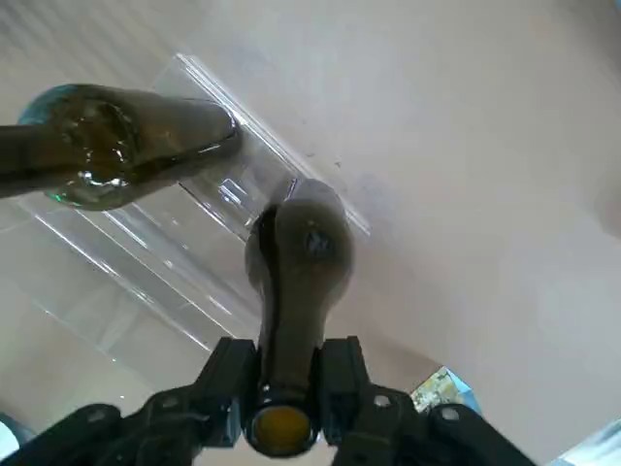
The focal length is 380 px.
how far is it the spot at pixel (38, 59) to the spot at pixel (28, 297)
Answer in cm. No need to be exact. Approximately 30 centimetres
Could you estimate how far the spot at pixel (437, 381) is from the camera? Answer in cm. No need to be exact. Approximately 51 centimetres
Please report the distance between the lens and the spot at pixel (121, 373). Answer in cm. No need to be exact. Approximately 53 centimetres
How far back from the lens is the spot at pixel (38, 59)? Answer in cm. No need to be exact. Approximately 42 centimetres
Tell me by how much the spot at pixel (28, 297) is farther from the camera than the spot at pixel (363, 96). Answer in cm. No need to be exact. Approximately 8 centimetres
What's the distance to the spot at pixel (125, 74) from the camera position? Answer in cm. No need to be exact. Approximately 42 centimetres
